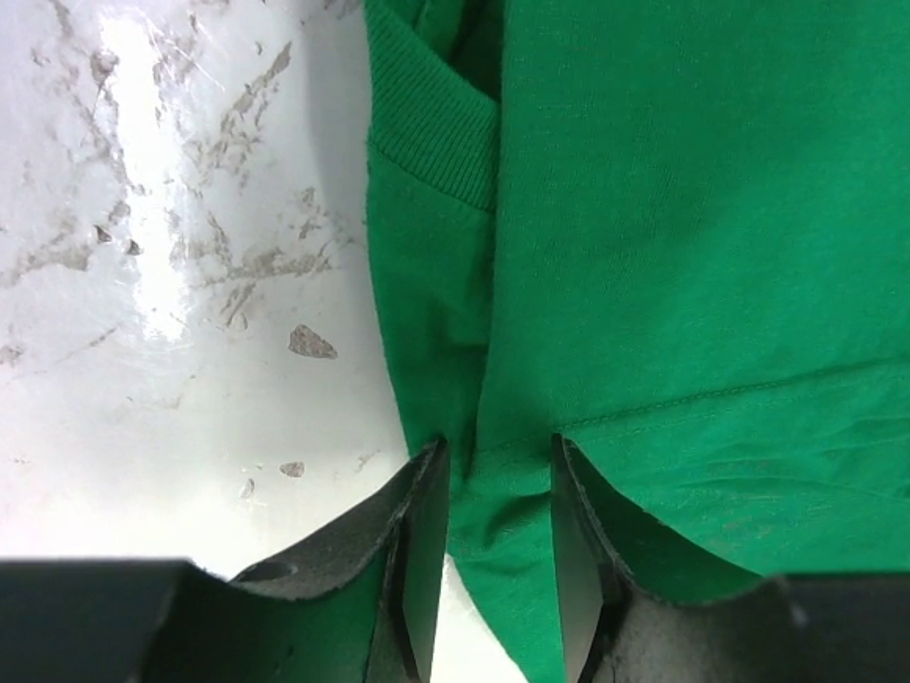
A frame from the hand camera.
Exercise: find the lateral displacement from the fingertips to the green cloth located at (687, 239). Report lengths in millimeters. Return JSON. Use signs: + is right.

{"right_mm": 43}

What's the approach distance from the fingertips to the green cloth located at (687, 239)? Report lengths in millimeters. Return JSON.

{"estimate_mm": 30}

